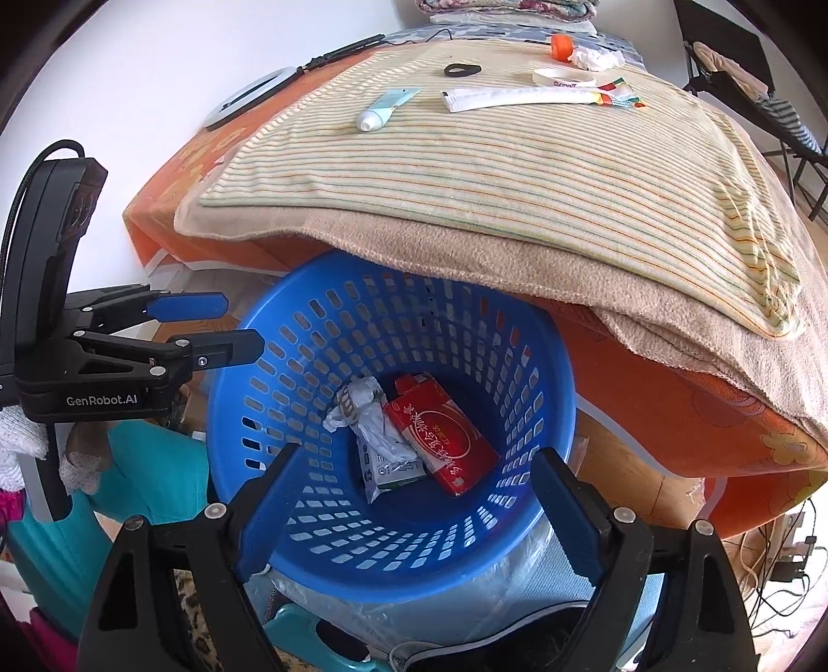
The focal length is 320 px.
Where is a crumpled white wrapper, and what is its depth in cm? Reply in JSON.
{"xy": [373, 429], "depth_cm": 32.6}
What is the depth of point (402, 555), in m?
0.204
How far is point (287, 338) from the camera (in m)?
0.270
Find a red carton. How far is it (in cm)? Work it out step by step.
Location: (440, 434)
Edge pixels: (395, 381), (479, 481)
Span in the image = sqrt((479 - 395)^2 + (481 - 381)^2) = 131 px
Actual span: about 15.5 cm
Depth = focal length * actual span / span in the image = 320 * 15.5 / 131 = 37.9 cm
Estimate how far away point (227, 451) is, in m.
0.196
